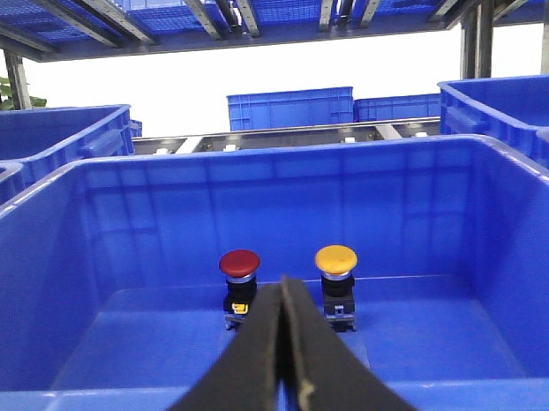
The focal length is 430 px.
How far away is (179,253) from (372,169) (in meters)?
0.225

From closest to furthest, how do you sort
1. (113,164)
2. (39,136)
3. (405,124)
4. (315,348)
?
1. (315,348)
2. (113,164)
3. (39,136)
4. (405,124)

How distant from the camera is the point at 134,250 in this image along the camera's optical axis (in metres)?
0.478

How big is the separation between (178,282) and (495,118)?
40.3 centimetres

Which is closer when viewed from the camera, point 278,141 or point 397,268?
point 397,268

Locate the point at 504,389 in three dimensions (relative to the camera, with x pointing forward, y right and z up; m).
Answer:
(0.156, 0.082, -0.065)

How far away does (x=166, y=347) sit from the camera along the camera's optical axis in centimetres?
41.1

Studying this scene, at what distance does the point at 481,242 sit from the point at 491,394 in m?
0.287

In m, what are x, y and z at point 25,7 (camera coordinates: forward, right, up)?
(1.398, -0.802, 0.638)

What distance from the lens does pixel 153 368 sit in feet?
1.276

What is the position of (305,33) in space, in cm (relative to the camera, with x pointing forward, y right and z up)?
(174.4, 12.7, 69.6)

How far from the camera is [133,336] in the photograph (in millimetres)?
428

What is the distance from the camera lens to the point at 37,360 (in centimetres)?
35.9

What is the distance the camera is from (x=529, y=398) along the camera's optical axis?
15.2 centimetres

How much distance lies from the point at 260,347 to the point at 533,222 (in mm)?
318

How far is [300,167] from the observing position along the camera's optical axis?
43.1 cm

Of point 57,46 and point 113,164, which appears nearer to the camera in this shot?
point 113,164

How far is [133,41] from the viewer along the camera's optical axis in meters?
1.773

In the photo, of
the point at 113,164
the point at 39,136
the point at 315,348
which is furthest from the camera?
the point at 39,136

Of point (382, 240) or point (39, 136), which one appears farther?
point (39, 136)

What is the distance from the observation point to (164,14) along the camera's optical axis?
1559 millimetres

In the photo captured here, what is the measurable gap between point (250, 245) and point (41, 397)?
1.014 feet

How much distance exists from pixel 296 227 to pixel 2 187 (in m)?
0.283
